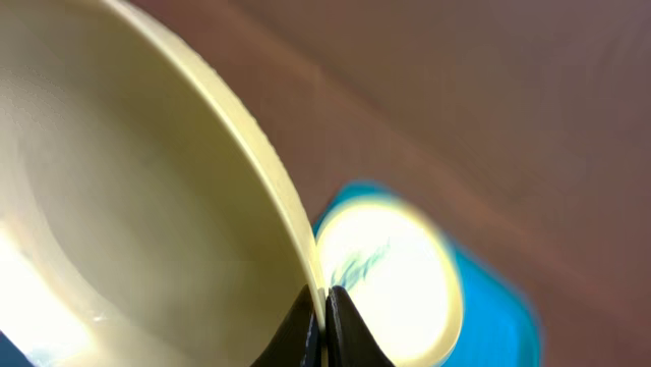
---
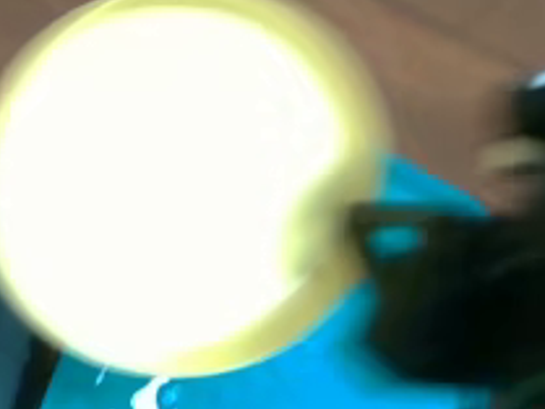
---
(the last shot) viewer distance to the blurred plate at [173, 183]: 16 inches.
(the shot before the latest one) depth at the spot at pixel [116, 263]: 5 inches.
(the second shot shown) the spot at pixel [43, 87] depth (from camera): 15 inches.
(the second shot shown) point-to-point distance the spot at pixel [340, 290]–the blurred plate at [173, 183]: 4 inches.
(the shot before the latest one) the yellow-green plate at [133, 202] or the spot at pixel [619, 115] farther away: The spot at pixel [619, 115].
